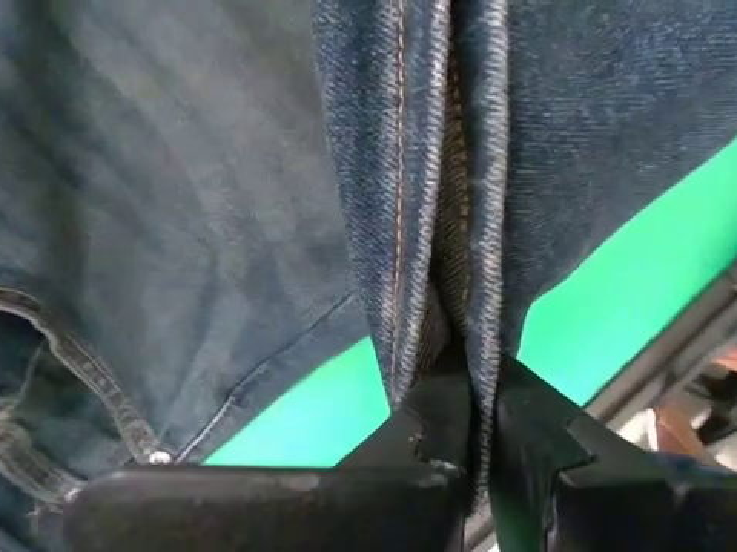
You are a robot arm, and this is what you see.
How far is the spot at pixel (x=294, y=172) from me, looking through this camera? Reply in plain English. In camera coordinates, the spot at pixel (x=294, y=172) has a depth of 246mm.
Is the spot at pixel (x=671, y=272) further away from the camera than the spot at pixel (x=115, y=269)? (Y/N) N.
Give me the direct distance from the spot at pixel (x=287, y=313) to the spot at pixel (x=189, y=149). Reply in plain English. Measured in 3D, the distance from the spot at pixel (x=287, y=313) to the spot at pixel (x=189, y=149) is 95mm.
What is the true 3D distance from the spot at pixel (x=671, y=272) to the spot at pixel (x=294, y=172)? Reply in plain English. Measured in 3D, the distance from the spot at pixel (x=671, y=272) to the spot at pixel (x=294, y=172) is 188mm.
